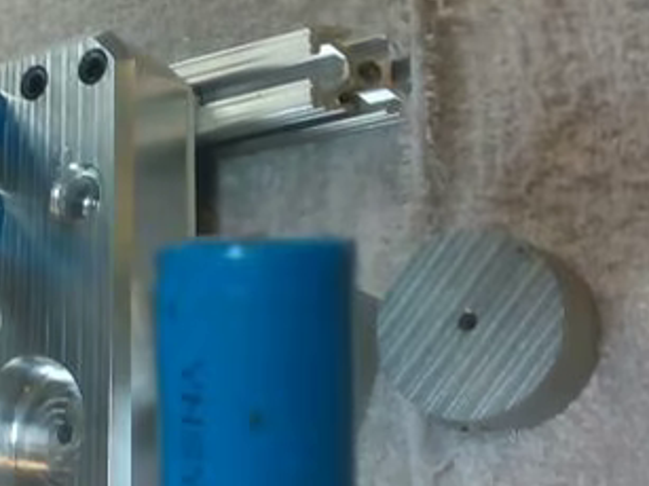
Edge to edge, the round ribbed metal disc at (x=489, y=326) spans 2.1 inches.
Comparing the blue cylinder at (x=254, y=315) and the round ribbed metal disc at (x=489, y=326), the smaller distance from the camera belongs to the blue cylinder.
In the real scene, the round ribbed metal disc at (x=489, y=326) and the blue cylinder at (x=254, y=315) are separated by 9.3 inches, point to point.
